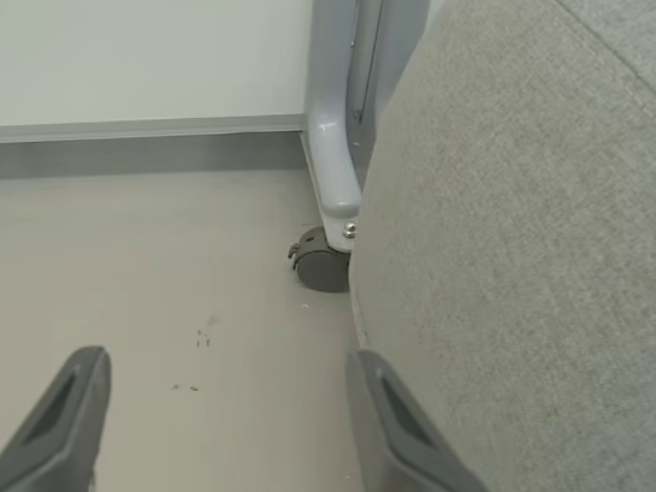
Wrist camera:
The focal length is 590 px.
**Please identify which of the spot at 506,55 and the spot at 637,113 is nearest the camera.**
The spot at 637,113.

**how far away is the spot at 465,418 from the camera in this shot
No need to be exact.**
About 9 inches.

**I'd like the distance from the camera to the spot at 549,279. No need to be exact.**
About 8 inches.

